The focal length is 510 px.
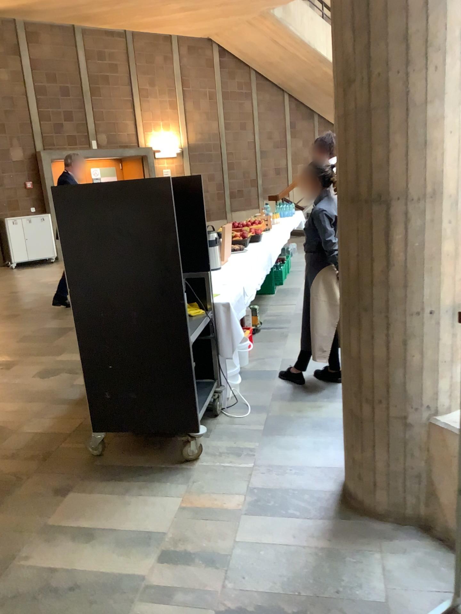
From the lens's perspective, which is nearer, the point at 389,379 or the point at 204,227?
the point at 389,379

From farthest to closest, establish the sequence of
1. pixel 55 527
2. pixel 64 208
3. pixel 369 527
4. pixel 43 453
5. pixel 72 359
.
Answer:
pixel 72 359 > pixel 43 453 > pixel 64 208 > pixel 55 527 > pixel 369 527

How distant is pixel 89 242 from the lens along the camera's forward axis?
2600 mm

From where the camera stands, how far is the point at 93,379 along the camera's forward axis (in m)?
2.82

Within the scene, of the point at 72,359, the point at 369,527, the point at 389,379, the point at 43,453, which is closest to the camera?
the point at 389,379

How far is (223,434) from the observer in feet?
10.1

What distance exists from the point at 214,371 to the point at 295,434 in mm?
669

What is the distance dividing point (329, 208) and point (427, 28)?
156 cm

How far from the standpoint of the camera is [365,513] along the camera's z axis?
2279mm

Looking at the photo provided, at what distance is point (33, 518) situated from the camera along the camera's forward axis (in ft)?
8.00

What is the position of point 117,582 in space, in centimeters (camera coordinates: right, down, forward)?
(-44, 108, 200)

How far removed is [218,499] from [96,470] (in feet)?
2.50

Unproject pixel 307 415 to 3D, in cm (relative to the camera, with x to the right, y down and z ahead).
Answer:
(48, 70, 325)

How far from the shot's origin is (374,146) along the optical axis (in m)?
1.85

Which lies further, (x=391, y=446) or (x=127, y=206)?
(x=127, y=206)

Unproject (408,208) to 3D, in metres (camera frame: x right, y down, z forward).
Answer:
(0.64, -0.35, 1.85)

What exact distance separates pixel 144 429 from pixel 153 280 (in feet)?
2.83

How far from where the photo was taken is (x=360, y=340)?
82.8 inches

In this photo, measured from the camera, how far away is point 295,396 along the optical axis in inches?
139

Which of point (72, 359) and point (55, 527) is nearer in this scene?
point (55, 527)

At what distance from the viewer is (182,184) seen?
8.43ft

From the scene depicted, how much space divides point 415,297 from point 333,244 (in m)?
1.40

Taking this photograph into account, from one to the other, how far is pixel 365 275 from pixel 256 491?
1204 mm
